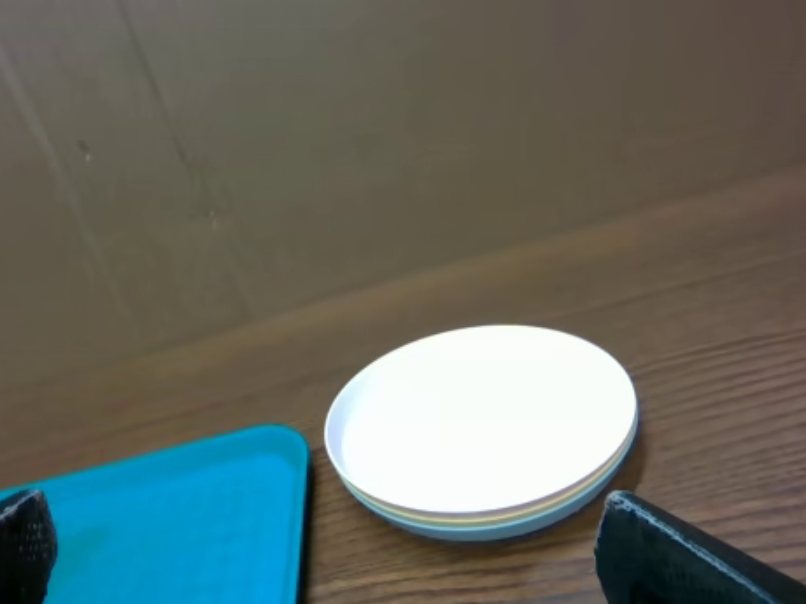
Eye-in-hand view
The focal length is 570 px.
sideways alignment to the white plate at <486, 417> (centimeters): right by 10.4
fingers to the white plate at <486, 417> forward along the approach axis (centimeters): 23.4
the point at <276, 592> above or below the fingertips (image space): below
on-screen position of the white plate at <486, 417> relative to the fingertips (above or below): above
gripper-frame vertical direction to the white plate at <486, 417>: down
